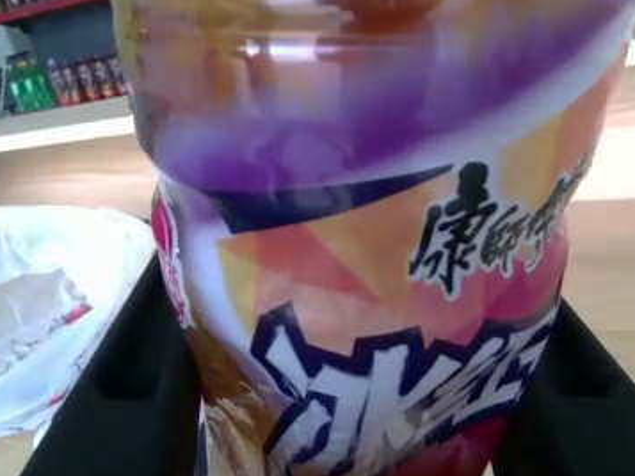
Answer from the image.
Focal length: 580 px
Let me check the distance from the spot at <164, 306> to the spot at <40, 36>.
A) 1654 mm
B) 2632 mm
B
Which is farther away in this picture, the spot at <612, 265> or the spot at <541, 380>?
A) the spot at <612, 265>
B) the spot at <541, 380>
A
Give me the depth of the spot at <40, 36>.
A) 6592 mm
B) 2332 mm
C) 3921 mm
D) 11081 mm
B
How far is the spot at <96, 75> from me, looking through this camera?
A) 3201 mm
B) 2175 mm
B
What distance is the spot at <523, 201> from the camera at?
A) 66 mm
B) 30 mm
C) 21 mm
D) 45 mm
A
Is it the spot at <164, 306> or the spot at <281, 187> that's farther from the camera?
A) the spot at <281, 187>
B) the spot at <164, 306>
B
